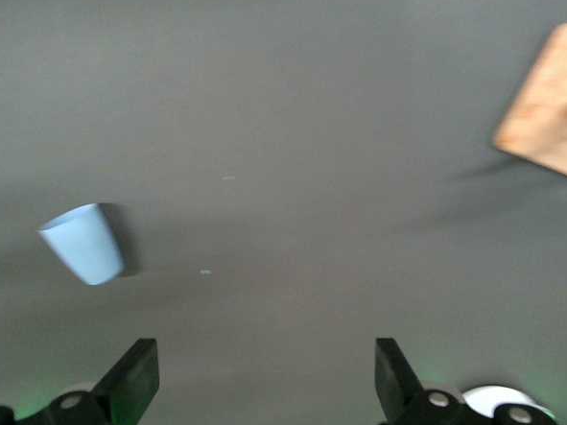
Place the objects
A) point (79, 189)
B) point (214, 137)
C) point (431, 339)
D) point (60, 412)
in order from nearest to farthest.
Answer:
point (60, 412)
point (214, 137)
point (79, 189)
point (431, 339)

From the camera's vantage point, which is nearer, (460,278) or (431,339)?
(460,278)

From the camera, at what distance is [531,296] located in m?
0.58

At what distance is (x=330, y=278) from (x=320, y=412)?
0.28 meters

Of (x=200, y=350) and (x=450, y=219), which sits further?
(x=200, y=350)

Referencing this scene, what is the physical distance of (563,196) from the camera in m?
0.53

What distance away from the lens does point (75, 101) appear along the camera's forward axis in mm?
517

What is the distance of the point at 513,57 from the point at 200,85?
16.02 inches

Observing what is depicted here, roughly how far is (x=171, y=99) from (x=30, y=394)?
630 mm

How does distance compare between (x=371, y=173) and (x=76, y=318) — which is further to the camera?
(x=76, y=318)

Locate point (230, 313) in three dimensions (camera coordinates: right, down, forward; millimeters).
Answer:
(-88, 168, 614)

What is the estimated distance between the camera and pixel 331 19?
1.541 feet

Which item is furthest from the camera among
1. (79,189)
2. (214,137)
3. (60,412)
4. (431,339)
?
(431,339)

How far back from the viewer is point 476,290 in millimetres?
579

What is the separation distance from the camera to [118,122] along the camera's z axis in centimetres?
52.3

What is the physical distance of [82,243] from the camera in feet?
1.72

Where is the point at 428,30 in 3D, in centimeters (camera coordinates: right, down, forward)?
(18.2, -22.9, 46.8)

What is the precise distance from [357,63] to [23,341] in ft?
2.38

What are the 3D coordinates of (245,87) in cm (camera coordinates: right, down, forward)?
(-5.2, -16.7, 50.1)

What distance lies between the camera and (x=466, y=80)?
0.48 meters

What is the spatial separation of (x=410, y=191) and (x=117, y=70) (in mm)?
438

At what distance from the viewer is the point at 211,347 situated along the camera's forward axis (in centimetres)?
63.8

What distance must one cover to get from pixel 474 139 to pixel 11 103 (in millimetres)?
648
